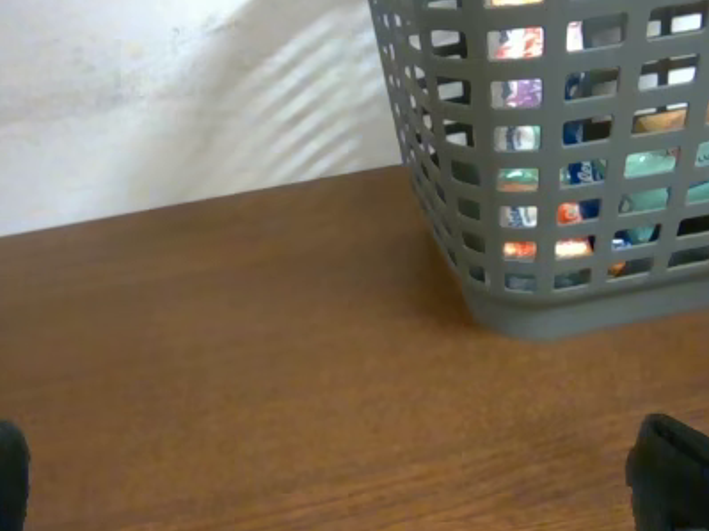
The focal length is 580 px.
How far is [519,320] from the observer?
1.178 feet

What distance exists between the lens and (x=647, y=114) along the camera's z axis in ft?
0.929

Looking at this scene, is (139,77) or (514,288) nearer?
(514,288)

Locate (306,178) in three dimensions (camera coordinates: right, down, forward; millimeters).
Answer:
(-52, -95, 625)

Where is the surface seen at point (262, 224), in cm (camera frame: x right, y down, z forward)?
(-8.8, -4.0, 55.3)

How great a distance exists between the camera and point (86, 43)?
0.526 m

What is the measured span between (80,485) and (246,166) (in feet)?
1.214

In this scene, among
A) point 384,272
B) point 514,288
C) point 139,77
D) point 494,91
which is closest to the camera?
point 494,91

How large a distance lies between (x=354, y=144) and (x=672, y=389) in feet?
1.290

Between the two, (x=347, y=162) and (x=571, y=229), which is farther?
(x=347, y=162)

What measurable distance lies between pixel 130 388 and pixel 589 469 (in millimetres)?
280

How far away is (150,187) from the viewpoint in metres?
0.609

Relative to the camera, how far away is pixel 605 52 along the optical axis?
246 mm

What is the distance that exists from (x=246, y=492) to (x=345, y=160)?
0.396m

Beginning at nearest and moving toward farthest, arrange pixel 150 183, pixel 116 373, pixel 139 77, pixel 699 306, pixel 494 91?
pixel 494 91
pixel 699 306
pixel 116 373
pixel 139 77
pixel 150 183

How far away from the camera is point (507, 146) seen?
0.283 metres

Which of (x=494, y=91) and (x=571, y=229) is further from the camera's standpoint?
(x=571, y=229)

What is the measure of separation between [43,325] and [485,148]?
37.4 cm

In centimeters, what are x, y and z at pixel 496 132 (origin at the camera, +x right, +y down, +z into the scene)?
(6.8, -6.4, 27.6)

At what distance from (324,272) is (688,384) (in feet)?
0.860

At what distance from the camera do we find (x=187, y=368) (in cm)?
38.9

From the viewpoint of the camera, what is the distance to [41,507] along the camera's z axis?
0.309 metres

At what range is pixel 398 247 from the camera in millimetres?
483
